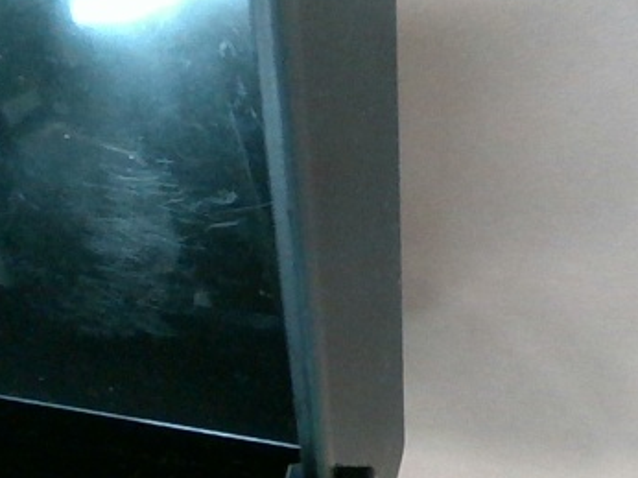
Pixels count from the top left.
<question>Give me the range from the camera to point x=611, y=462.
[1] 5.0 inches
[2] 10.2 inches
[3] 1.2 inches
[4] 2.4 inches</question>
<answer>2</answer>
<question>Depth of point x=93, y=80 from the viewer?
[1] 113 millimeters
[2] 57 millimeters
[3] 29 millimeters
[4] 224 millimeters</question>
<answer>4</answer>
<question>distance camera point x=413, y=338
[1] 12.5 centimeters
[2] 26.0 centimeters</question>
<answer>2</answer>
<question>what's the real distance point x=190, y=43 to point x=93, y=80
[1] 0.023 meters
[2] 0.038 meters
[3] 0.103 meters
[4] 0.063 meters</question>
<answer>2</answer>
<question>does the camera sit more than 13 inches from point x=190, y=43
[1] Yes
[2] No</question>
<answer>2</answer>
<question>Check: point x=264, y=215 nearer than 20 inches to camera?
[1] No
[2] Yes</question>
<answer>2</answer>
